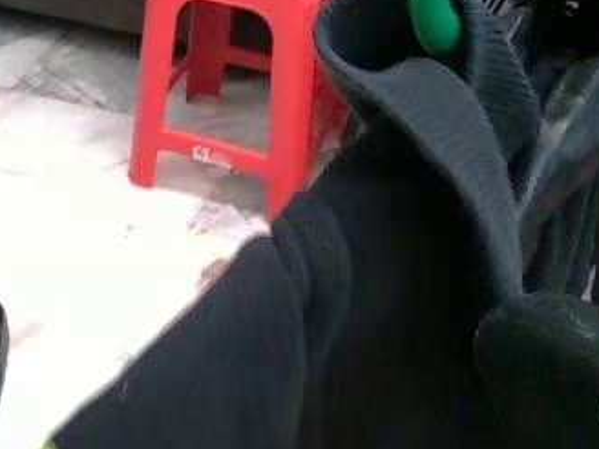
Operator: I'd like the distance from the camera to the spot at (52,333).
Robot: 108 cm
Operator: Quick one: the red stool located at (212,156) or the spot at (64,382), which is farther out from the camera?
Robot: the red stool located at (212,156)
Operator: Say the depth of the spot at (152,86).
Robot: 126 cm
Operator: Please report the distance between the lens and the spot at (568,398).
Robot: 8 cm
